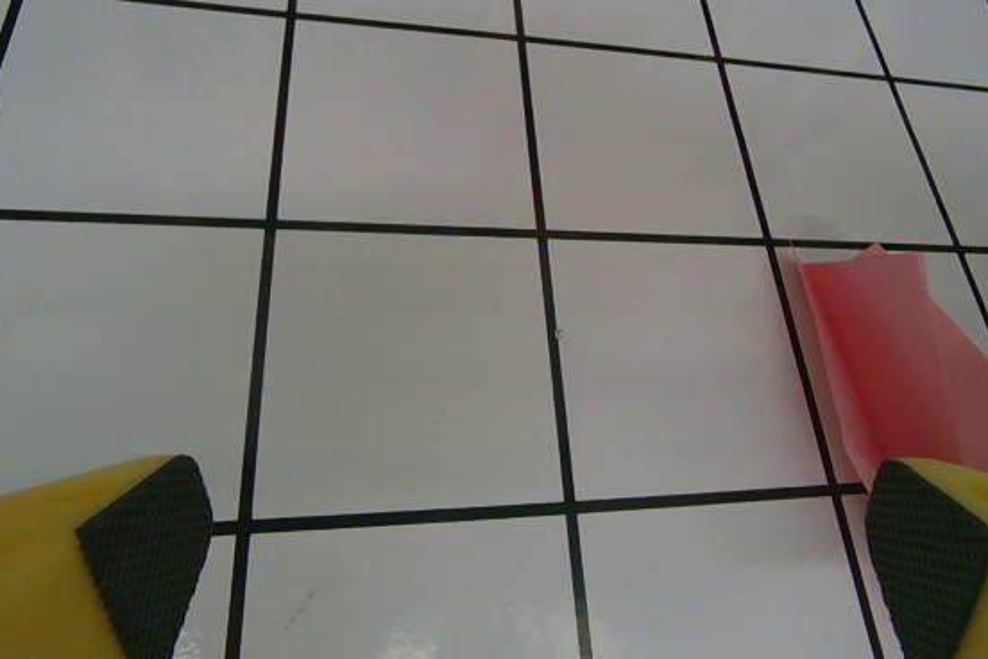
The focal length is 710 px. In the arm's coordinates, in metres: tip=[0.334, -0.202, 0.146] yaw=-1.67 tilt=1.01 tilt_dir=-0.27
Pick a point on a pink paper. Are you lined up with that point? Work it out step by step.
Pink paper: at (915, 389)
Where the gripper would land if lowered vertically: (413, 575)
Gap right in the picture ~ 0.185 m
Gap up in the picture ~ 0.068 m
Picture right, in the arm's axes = (cos(yaw), sin(yaw)) = (cos(-1.67), sin(-1.67)) = (-0.099, -0.995)
Picture up, in the arm's axes = (-sin(yaw), cos(yaw)) = (0.995, -0.099)
Move = gap right * picture right + gap up * picture up = 0.185 * (-0.099, -0.995) + 0.068 * (0.995, -0.099) = (0.049, -0.191) m
Goal = tip + move = (0.334, -0.202) + (0.049, -0.191) = (0.383, -0.393) m
Length of the move = sqrt(0.049**2 + (-0.191)**2) = 0.197 m
Lined up (within 0.02 m)? 0.197 >= 0.02, so no
